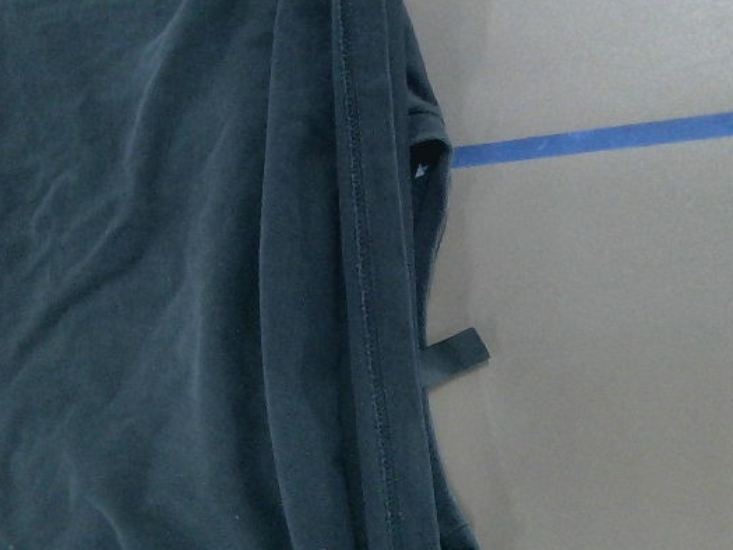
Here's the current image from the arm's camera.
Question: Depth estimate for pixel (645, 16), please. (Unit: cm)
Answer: 27.1 centimeters

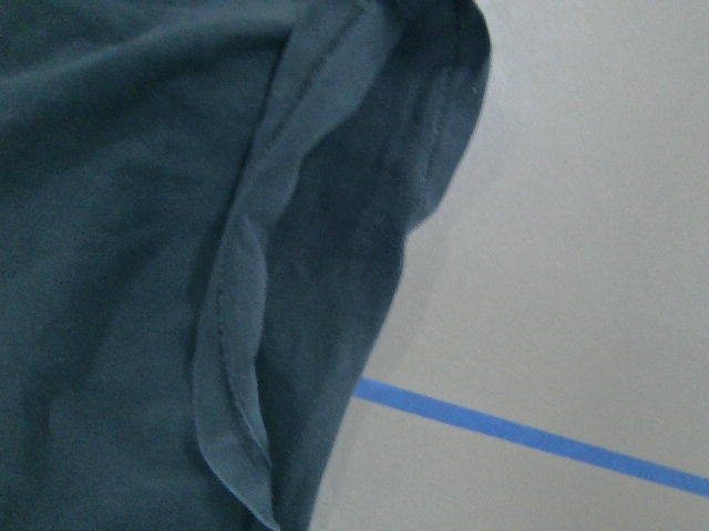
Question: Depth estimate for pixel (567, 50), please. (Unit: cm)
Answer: 27.3 centimeters

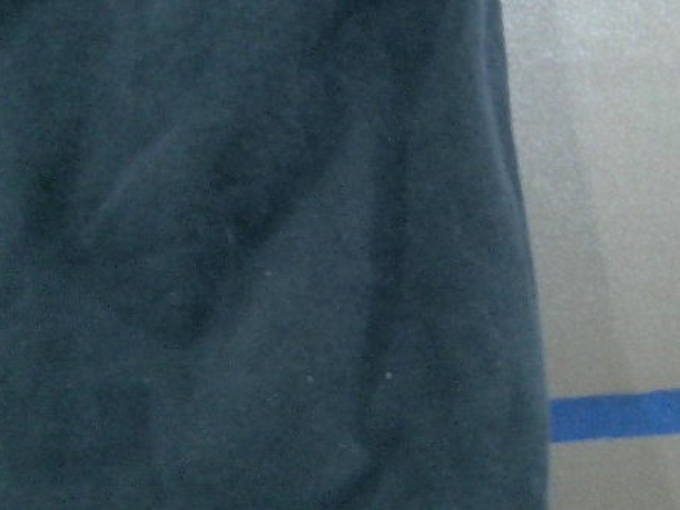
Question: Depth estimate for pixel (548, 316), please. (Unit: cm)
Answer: 16.4 centimeters

